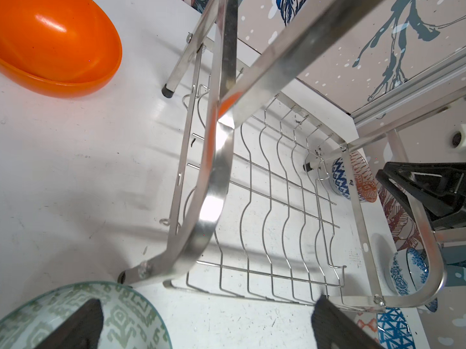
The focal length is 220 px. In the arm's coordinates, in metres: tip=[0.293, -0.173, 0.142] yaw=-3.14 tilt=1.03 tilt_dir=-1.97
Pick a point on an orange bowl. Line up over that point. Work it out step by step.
Orange bowl: pixel (49, 39)
Where the gripper would land: (122, 302)
Gap right in the image ≈ -0.110 m
Gap up in the image ≈ 0.217 m
Image right, in the arm's axes = (cos(yaw), sin(yaw)) = (cos(-3.14), sin(-3.14)) = (-1.000, -0.002)
Image up, in the arm's axes = (-sin(yaw), cos(yaw)) = (0.002, -1.000)
Move = gap right · image right + gap up · image up = -0.110 · (-1.000, -0.002) + 0.217 · (0.002, -1.000) = (0.110, -0.217) m
Goal = tip + move = (0.293, -0.173) + (0.110, -0.217) = (0.403, -0.390) m
Length of the move = √(0.110² + (-0.217)²) = 0.243 m
Lined up before moving (within 0.02 m)? 0.243 ≥ 0.02, so no
